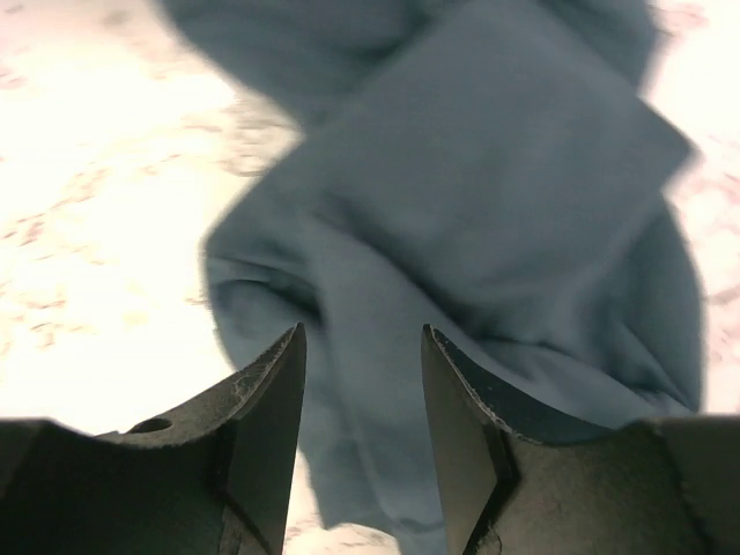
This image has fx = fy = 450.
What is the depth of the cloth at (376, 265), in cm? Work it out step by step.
Physical size ≈ 21.3 cm
Edges: (210, 291), (674, 220)
Size in the image = √((674 − 210)² + (291 − 220)²) = 469 px
Distance from the camera = focal length × physical size ÷ size in the image = 450 × 21.3 ÷ 469 = 20.4 cm
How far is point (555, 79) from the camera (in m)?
0.172
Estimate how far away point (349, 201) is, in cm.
19.6
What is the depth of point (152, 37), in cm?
19.3
